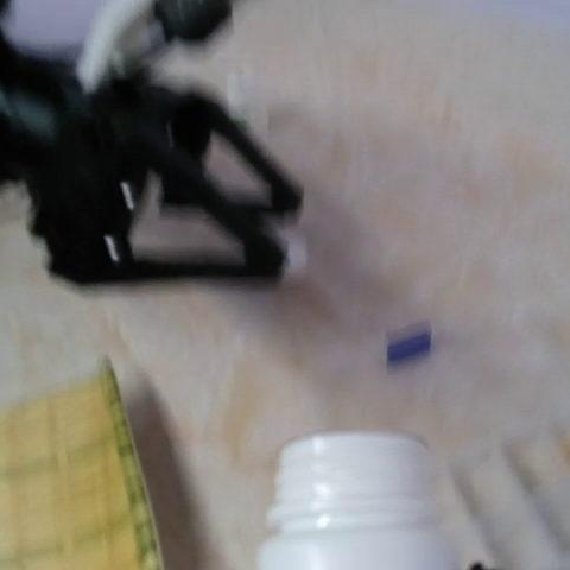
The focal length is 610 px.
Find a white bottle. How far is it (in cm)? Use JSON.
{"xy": [355, 507], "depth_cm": 8.4}
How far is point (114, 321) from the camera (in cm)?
37.9
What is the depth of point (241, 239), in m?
0.22
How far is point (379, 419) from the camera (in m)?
0.30
